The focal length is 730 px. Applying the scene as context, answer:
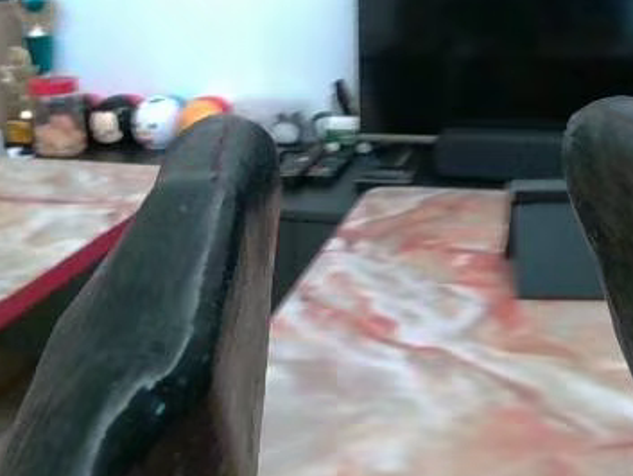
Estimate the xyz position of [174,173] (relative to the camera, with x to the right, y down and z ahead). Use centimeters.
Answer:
(-1.5, -0.7, 7.8)

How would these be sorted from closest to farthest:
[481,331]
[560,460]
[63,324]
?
[63,324] → [560,460] → [481,331]

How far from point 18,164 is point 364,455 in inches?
28.49

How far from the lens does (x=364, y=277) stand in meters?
0.584

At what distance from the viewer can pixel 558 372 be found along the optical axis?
442 mm

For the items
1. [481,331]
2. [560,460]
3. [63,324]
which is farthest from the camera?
[481,331]

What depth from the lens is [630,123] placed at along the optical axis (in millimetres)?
83

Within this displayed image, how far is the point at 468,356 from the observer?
1.524 feet

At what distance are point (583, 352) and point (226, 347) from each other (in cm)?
44.1

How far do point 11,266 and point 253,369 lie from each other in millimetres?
610

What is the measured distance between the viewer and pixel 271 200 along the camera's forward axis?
88 millimetres

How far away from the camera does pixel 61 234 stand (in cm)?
70.4

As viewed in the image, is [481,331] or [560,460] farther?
[481,331]

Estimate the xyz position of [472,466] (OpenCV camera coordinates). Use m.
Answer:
(0.079, 0.113, 0.371)

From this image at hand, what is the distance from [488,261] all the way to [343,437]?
0.843 ft

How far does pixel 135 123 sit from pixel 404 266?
1.114 metres

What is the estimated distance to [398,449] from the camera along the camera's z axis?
38.6cm

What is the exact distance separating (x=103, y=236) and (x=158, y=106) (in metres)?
0.919

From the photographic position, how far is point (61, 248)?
66.7 centimetres

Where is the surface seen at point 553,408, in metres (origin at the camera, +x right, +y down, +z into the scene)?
(0.133, 0.095, 0.411)

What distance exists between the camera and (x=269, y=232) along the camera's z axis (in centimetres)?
8.6
